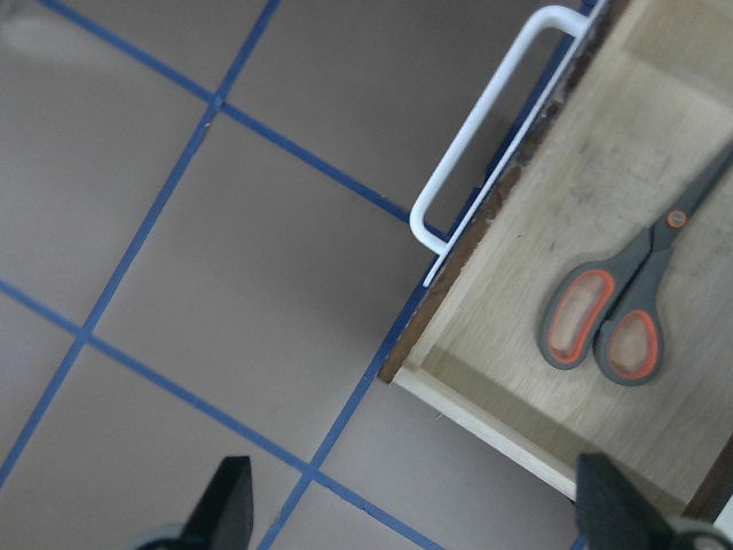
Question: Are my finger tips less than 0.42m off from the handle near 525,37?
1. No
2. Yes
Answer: 2

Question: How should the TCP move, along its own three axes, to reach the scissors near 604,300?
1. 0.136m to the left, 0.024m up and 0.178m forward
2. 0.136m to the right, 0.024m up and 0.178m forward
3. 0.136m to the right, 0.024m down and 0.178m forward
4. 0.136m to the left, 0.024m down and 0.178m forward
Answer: 2

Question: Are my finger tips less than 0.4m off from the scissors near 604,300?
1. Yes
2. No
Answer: 1

